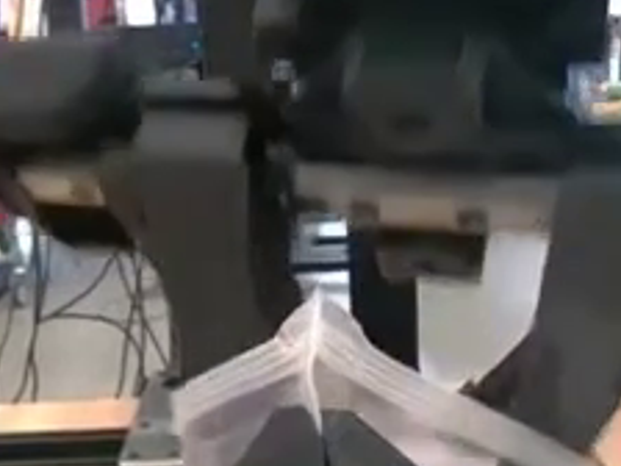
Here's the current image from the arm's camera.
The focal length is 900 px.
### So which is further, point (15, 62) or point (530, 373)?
Point (15, 62).

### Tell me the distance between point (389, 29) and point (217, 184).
4.3 centimeters.

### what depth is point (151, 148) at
17.1 centimeters.

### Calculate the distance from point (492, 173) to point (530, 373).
3.9 centimeters.

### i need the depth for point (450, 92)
17.1 centimeters.

